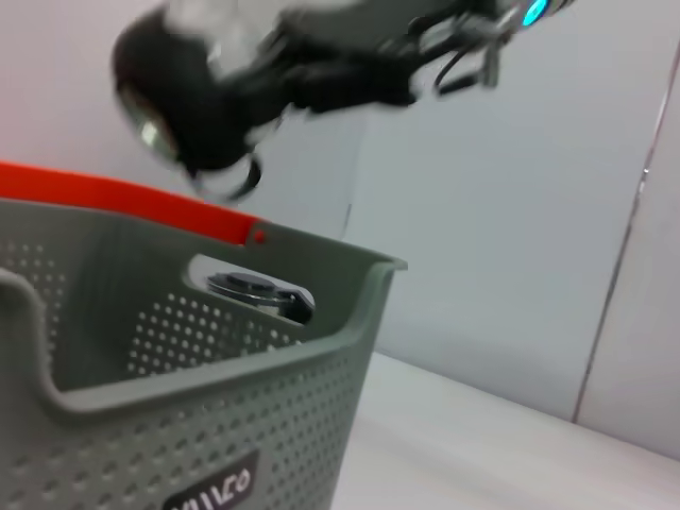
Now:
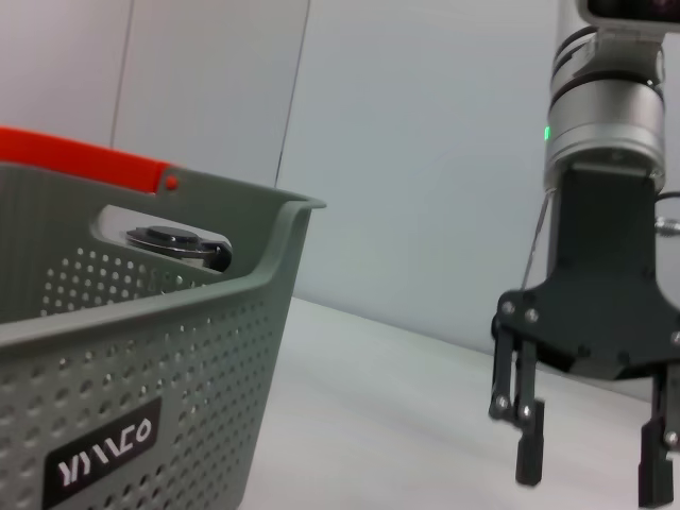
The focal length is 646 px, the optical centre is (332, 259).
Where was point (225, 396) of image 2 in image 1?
[311, 450]
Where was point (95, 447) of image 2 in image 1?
[202, 495]
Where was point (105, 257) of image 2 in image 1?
[194, 303]
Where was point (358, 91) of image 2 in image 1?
[429, 145]
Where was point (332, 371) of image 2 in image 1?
[397, 423]
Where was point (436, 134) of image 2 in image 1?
[506, 189]
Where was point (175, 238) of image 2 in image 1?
[252, 285]
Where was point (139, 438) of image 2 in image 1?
[239, 487]
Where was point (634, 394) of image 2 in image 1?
out of view
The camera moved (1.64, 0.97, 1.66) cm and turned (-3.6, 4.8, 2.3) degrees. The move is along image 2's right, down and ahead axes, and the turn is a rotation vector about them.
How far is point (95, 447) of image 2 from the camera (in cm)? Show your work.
Match in image 1: (202, 495)
Lens distortion: small
Corrected for the turn = (202, 495) rotated by (3.6, -4.8, -2.3) degrees = (157, 460)
Parallax in x = 157 - 95 = 62 px
Pixels from centre = 157 - 332 = -175 px
Depth = (focal length · move right - pixels from centre · move ahead) / parallax = (646 · 1.64 - (-175) · 1.66) / 62 = (1059.44 - (-290.5)) / 62 = 1349.94 / 62 = 21.8 cm
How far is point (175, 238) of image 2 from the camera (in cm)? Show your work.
Match in image 1: (252, 285)
Lens distortion: small
Corrected for the turn = (252, 285) rotated by (3.6, -4.8, -2.3) degrees = (197, 249)
Parallax in x = 197 - 175 = 22 px
Pixels from centre = 197 - 332 = -135 px
Depth = (focal length · move right - pixels from centre · move ahead) / parallax = (646 · 1.64 - (-135) · 1.66) / 22 = (1059.44 - (-224.1)) / 22 = 1283.54 / 22 = 58.3 cm
